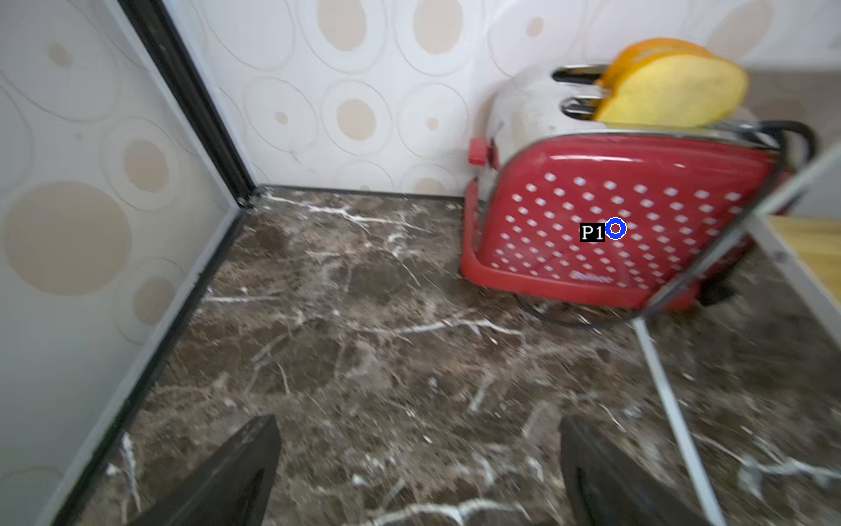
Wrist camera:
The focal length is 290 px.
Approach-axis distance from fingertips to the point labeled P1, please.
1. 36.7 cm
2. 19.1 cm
2. 19.1 cm
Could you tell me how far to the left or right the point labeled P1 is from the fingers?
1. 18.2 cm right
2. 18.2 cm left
1. 18.2 cm right
